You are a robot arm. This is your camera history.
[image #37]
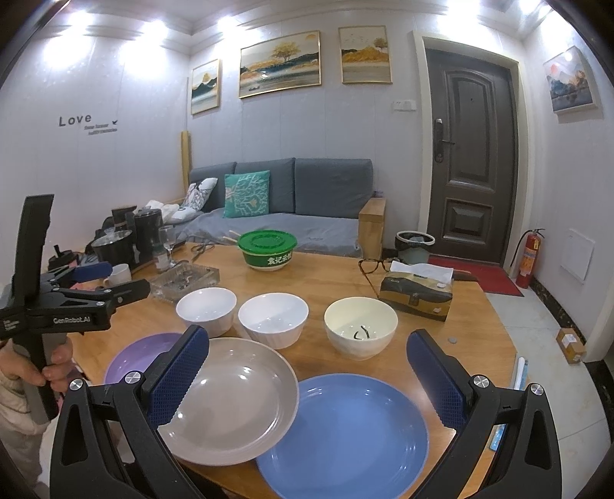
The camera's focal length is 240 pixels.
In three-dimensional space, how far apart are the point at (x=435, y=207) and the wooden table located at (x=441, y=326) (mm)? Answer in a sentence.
The distance is about 1729 millimetres.

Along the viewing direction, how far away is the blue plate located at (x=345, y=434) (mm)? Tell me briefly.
229 millimetres.

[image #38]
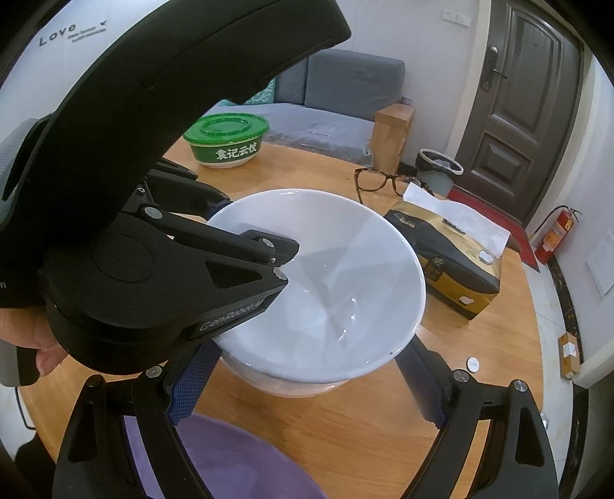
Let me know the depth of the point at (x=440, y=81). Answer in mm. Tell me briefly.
Around 958 millimetres.

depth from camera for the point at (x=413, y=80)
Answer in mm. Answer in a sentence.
I'd say 1035 millimetres.

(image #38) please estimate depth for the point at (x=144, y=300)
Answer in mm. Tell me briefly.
39 millimetres, roughly.

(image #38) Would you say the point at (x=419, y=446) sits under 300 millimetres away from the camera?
Yes.

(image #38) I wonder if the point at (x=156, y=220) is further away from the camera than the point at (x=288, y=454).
No.

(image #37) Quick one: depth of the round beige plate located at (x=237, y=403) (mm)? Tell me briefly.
266 millimetres or so.

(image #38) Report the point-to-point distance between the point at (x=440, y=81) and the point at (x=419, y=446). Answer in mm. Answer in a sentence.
It's about 1673 millimetres.

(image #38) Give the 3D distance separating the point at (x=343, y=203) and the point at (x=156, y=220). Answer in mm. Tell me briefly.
Close to 114 millimetres.

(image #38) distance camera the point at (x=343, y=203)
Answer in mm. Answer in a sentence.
It's 149 millimetres away.

